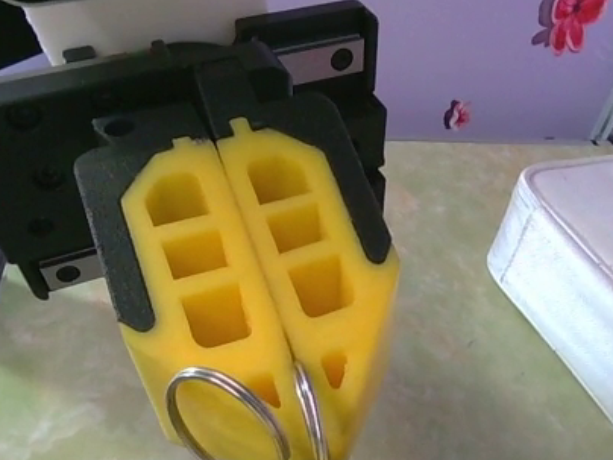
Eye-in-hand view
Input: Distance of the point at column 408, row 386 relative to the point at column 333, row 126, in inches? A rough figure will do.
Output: 13 inches
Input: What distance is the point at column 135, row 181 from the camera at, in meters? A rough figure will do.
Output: 0.11 meters
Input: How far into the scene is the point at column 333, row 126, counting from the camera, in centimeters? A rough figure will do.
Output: 12 centimeters
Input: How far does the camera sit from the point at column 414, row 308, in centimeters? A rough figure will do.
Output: 48 centimeters
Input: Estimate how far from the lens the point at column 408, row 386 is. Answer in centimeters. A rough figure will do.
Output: 42 centimeters
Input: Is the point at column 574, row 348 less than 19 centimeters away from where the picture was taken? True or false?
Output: False
